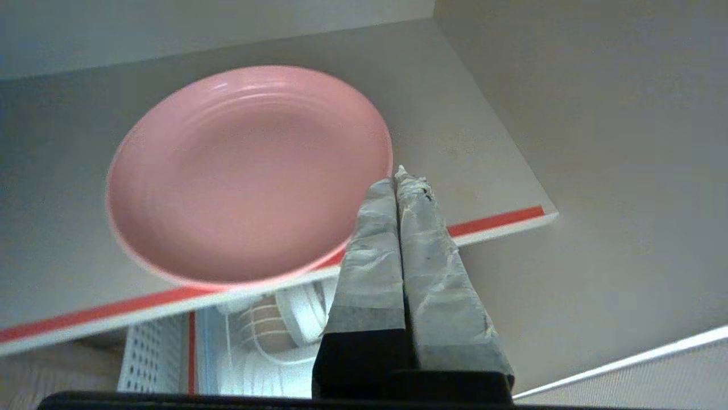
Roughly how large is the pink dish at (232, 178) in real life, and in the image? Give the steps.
Actual size ~ 19.8 cm
Endpoints: (106, 198), (391, 155)
Size in pixels = sqrt((391 - 106)**2 + (198 - 155)**2) = 288 px
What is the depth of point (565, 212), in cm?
24.8
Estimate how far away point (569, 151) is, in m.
0.232
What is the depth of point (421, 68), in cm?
35.4
